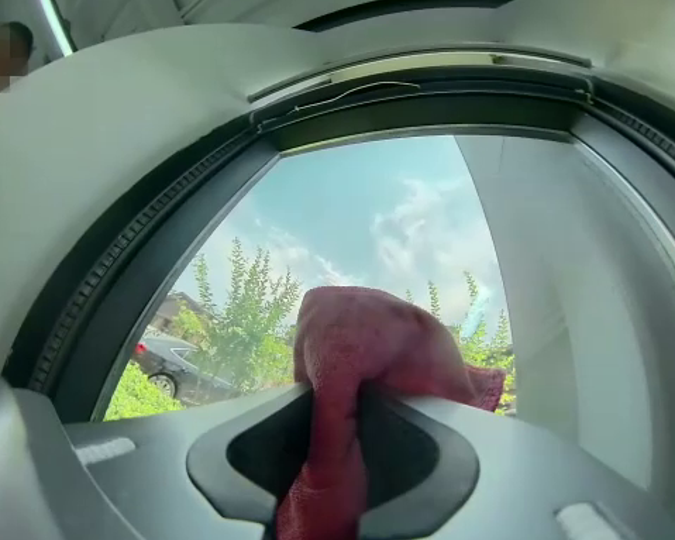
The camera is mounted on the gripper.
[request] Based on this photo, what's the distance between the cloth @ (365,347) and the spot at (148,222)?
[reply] Roughly 32.5 centimetres in a straight line.
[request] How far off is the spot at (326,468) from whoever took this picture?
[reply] Roughly 8.2 centimetres from the viewpoint.
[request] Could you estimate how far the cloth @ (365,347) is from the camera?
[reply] Around 9.6 centimetres.
